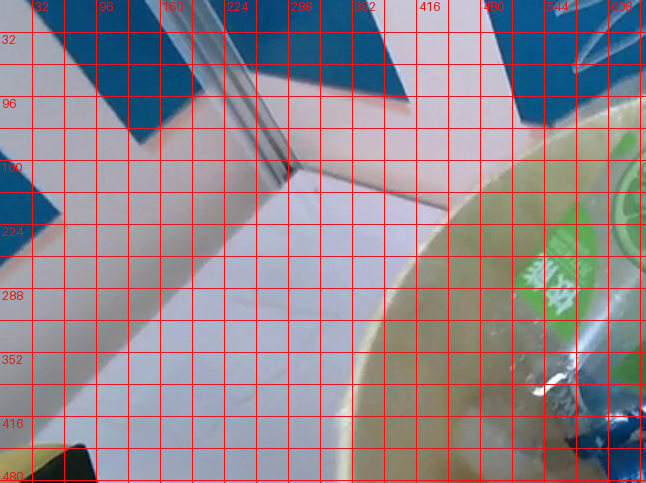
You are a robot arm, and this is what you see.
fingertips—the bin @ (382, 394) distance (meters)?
About 0.150 meters straight-line.

